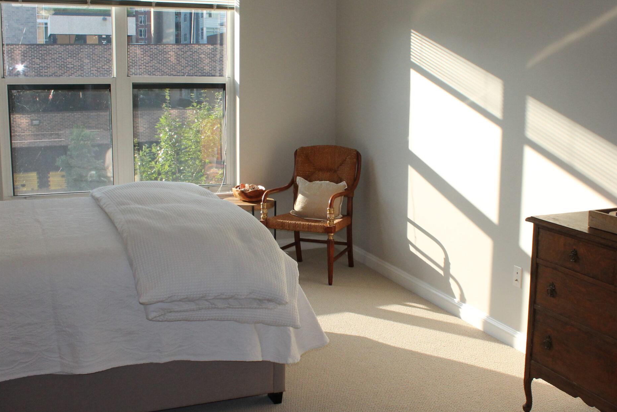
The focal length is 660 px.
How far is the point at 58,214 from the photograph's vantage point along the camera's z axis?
327cm

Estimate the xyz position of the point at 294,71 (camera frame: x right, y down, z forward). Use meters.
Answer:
(-0.11, -1.08, 5.26)

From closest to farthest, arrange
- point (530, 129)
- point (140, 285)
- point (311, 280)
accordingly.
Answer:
point (140, 285) → point (530, 129) → point (311, 280)

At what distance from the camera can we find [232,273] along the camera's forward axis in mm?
2532

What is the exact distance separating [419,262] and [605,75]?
196cm

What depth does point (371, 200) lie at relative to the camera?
500 cm

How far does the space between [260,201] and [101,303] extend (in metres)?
2.55

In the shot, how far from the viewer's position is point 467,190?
382 centimetres

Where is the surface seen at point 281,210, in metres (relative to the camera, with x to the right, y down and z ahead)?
(-0.22, 0.04, 5.42)

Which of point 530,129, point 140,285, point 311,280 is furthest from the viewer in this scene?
point 311,280

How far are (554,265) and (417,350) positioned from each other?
1184mm

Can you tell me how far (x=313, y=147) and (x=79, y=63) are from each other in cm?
182

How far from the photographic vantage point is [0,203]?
11.8 ft

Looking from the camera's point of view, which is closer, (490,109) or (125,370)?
(125,370)

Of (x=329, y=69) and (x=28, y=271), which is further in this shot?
(x=329, y=69)

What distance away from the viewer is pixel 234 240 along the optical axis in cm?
268

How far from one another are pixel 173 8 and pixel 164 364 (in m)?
3.12

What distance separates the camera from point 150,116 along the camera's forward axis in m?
5.11

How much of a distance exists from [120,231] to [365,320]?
5.64ft

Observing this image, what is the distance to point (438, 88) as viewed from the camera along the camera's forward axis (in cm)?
403

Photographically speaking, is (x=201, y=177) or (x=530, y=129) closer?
(x=530, y=129)

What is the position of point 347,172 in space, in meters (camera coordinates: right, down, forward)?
(0.30, -0.25, 4.95)

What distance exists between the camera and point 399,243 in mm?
4663
